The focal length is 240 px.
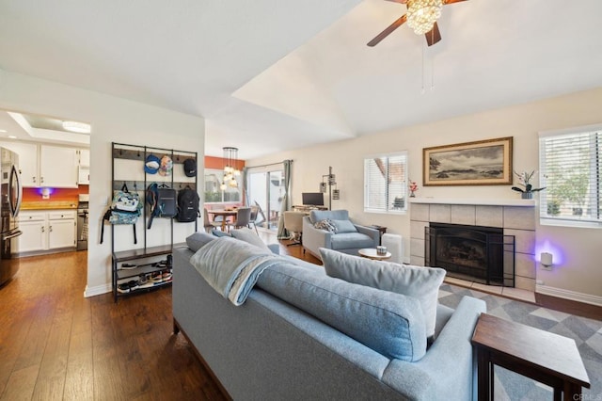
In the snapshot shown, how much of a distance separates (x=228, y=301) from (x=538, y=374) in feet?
4.32

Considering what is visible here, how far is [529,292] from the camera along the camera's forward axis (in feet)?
10.1

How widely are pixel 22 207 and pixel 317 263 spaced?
562cm

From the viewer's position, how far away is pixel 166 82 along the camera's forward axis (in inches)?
101

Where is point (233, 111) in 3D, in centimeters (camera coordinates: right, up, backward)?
(-97, 129, -348)

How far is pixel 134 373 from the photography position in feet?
5.41

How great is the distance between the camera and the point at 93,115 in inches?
112

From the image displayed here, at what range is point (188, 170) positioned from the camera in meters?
3.53

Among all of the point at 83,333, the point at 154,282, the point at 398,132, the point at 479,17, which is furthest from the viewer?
the point at 398,132

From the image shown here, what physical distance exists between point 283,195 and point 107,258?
4.56 meters

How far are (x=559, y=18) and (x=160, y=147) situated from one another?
4659mm

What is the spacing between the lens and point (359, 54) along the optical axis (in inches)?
127

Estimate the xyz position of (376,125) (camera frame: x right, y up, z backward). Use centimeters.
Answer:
(143, 141, -455)

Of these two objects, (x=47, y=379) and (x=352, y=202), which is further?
(x=352, y=202)

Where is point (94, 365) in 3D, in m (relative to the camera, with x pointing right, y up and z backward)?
(-1.47, -1.18, -1.71)

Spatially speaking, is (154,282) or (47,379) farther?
(154,282)

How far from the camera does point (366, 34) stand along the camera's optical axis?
9.70ft

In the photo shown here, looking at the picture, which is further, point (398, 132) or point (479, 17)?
point (398, 132)

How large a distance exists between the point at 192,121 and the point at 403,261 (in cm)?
421

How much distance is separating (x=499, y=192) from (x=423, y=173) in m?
1.07

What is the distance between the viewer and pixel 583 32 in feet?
7.72

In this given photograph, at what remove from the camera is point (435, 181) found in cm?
402

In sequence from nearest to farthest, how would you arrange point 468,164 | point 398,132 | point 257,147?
point 468,164 → point 398,132 → point 257,147
